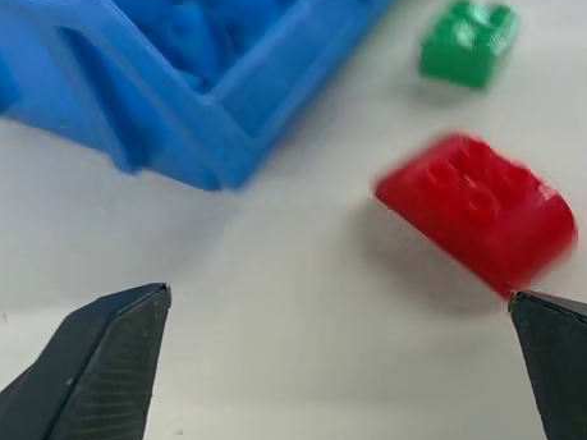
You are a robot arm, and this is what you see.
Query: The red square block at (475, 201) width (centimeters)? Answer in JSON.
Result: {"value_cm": 3.5}
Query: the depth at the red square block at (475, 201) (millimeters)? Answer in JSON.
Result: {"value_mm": 158}
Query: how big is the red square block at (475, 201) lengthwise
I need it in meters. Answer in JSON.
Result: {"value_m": 0.057}
